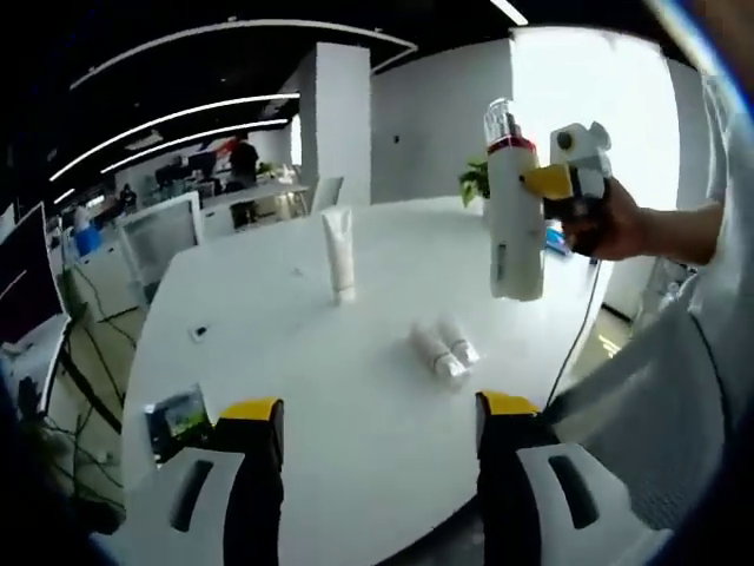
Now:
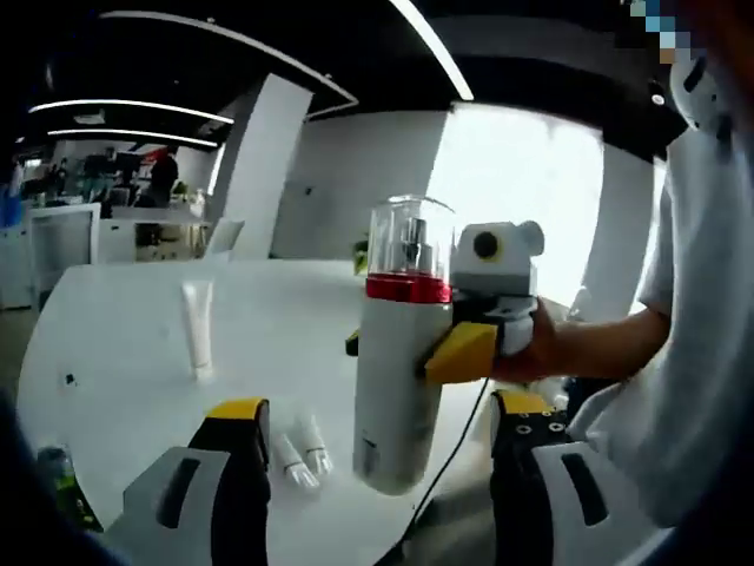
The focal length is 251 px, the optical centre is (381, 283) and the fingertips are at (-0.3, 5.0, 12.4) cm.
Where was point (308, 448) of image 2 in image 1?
[453, 342]
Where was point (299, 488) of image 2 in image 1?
[447, 380]
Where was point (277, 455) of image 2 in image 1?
[423, 352]
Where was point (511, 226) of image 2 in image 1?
[580, 126]
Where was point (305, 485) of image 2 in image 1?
[454, 372]
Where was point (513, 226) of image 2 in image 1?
[581, 126]
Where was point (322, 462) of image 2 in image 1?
[466, 353]
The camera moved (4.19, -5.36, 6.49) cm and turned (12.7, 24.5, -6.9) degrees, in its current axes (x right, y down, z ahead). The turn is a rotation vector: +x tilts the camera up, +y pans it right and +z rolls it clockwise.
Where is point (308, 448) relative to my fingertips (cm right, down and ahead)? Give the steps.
Match in image 1: (453, 342)
Lens distortion: too large to triangulate
Estimated depth ≈ 27.1 cm
Right of the camera ≈ -9.8 cm
Down from the camera ≈ 22.1 cm
Offset = (right, down, depth) − fingertips = (-9.8, 22.1, 27.1) − (-0.3, 5.0, 12.4) = (-9.5, 17.1, 14.7) cm
Between the fingers? no
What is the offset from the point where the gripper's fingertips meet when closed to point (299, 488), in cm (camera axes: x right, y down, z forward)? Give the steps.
Match in image 1: (447, 380)
Lens distortion: too large to triangulate
Estimated depth ≈ 22.1 cm
Right of the camera ≈ -10.2 cm
Down from the camera ≈ 25.7 cm
Offset = (right, down, depth) − fingertips = (-10.2, 25.7, 22.1) − (-0.3, 5.0, 12.4) = (-9.9, 20.7, 9.7) cm
Between the fingers? no
